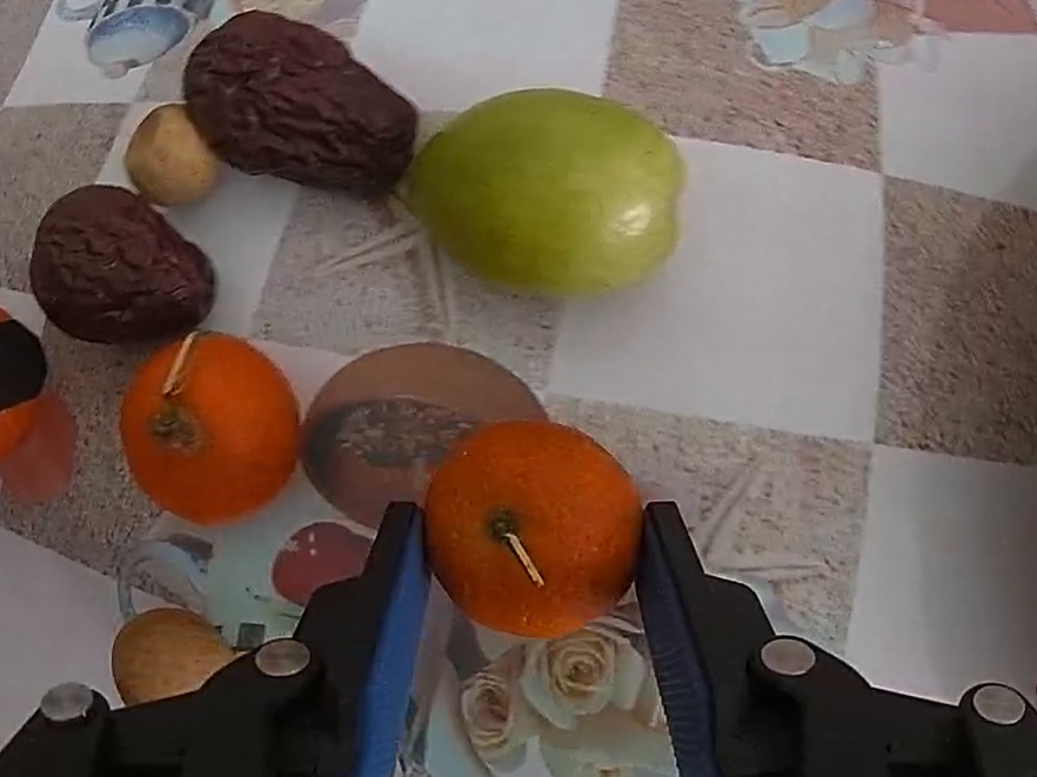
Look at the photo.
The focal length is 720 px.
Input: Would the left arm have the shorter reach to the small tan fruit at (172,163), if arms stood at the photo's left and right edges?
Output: yes
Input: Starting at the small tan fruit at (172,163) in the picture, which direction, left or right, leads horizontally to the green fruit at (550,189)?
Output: right
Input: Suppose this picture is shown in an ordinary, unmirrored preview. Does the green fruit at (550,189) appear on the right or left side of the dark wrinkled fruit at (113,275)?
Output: right
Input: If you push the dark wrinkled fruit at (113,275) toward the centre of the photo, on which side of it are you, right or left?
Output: left
